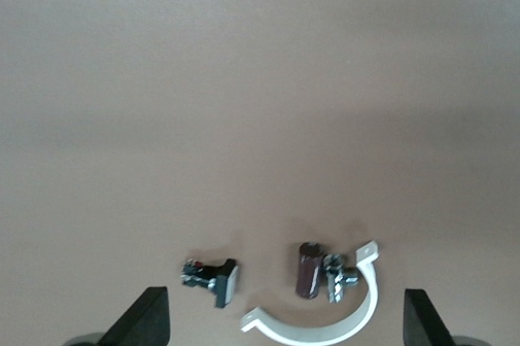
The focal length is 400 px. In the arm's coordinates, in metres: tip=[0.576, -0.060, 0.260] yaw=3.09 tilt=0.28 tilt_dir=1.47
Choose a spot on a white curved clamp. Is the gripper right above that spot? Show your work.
White curved clamp: pixel (327, 331)
Spot straight below the gripper: (303, 127)
Error right in the picture ≈ 0.024 m
Error up in the picture ≈ -0.272 m
Picture right, in the arm's axes = (cos(yaw), sin(yaw)) = (cos(3.09), sin(3.09)) = (-0.999, 0.052)
Picture up, in the arm's axes = (-sin(yaw), cos(yaw)) = (-0.052, -0.999)
Move = error right × picture right + error up × picture up = 0.024 × (-0.999, 0.052) + (-0.272) × (-0.052, -0.999) = (-0.010, 0.273) m
Target = tip + move = (0.576, -0.060) + (-0.010, 0.273) = (0.566, 0.213) m
Distance to move = √((-0.010)² + 0.273²) = 0.273 m
Lined up (within 0.02 m)? 0.273 ≥ 0.02, so no
